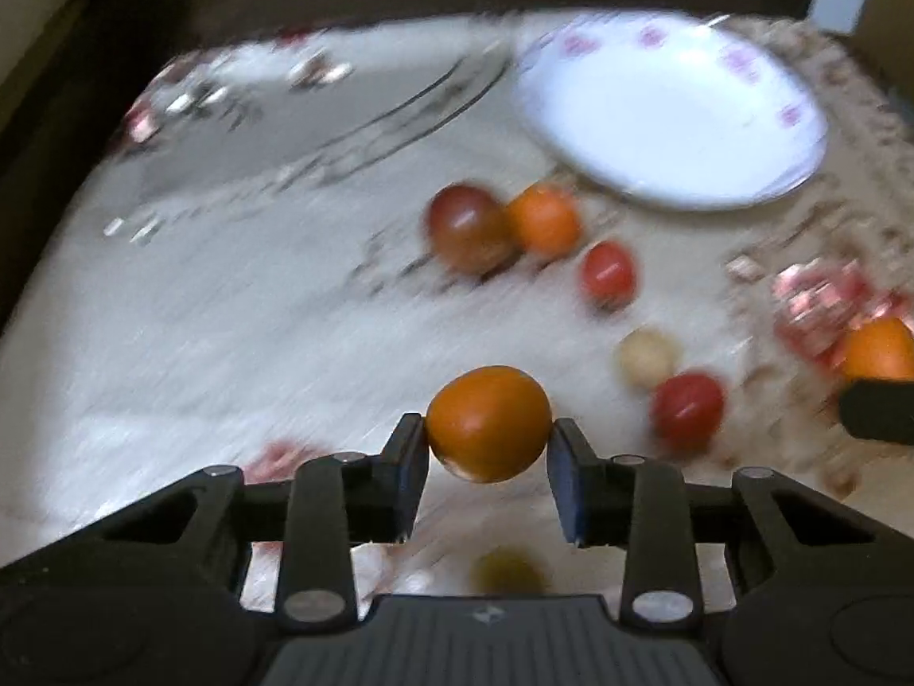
(1) If this photo were mirrored by mistake, on which side of the pale round fruit at (647,356) would the orange at (488,423) appear, left or right?
Options: right | left
Solution: right
(2) With the origin at the separate olive-brown round fruit at (471,233) and x increasing to the left in the image, is the pale round fruit at (647,356)'s x coordinate positive or negative?
Options: positive | negative
Solution: negative
